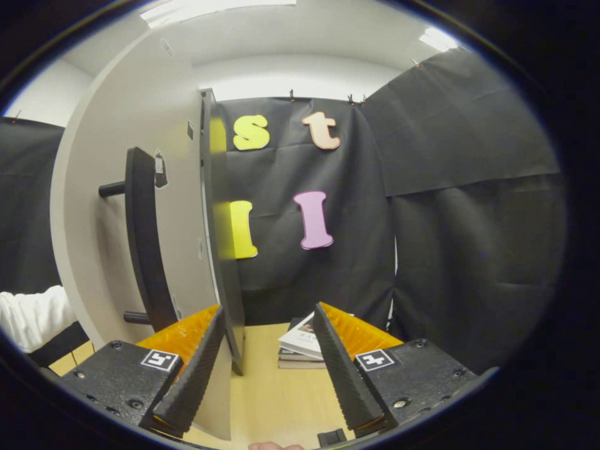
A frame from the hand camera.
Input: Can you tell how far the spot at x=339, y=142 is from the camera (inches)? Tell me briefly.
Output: The depth is 39.8 inches.
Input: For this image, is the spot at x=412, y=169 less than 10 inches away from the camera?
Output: no
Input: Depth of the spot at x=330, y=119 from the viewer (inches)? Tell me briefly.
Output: Somewhere near 39.9 inches.
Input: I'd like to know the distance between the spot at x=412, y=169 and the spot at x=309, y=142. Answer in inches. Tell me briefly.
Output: Best guess: 22.0 inches.
